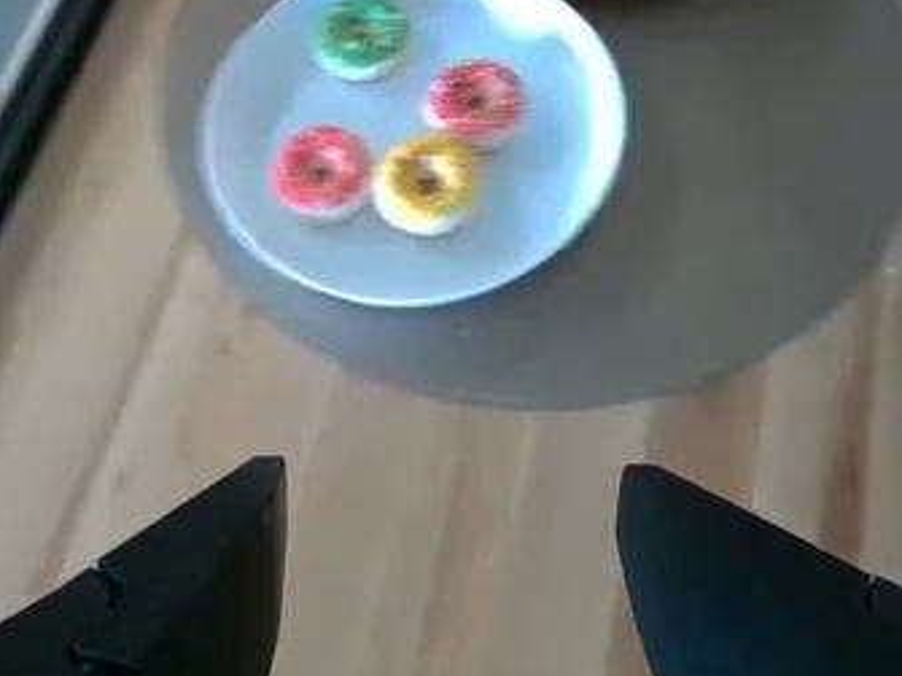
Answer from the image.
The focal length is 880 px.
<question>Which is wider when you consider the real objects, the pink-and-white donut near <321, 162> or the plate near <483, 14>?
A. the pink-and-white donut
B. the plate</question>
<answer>B</answer>
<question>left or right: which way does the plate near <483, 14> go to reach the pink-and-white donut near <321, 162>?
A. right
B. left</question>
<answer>B</answer>
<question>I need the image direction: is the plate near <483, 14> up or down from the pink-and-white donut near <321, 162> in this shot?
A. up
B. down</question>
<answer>A</answer>
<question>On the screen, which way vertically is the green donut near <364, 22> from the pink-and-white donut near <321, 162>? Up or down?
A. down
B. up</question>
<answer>B</answer>
